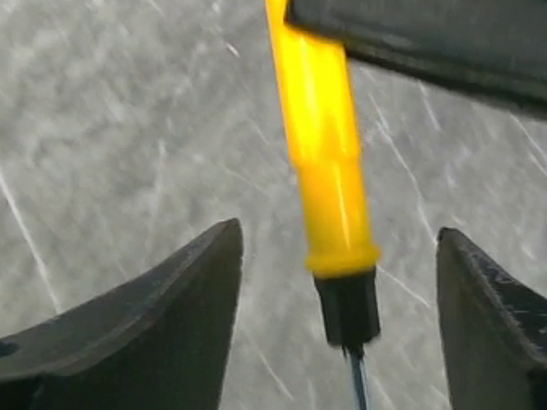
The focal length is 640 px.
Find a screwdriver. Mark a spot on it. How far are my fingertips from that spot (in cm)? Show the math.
Where the fingertips would meet: pixel (338, 241), depth ≈ 14.9 cm
Screwdriver: pixel (313, 80), depth ≈ 14.4 cm
Ahead = object depth − fingertip depth = 14.4 − 14.9 = -0.5 cm
Right of the fingertips ≈ -0.6 cm
Down from the fingertips ≈ -3.7 cm
Straight-line distance = √(ahead² + right² + down²) = √((-0.5)² + (-0.6)² + (-3.7)²) = 3.8 cm
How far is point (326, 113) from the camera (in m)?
0.144
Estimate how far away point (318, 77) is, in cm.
14.4
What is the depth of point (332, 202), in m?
0.145
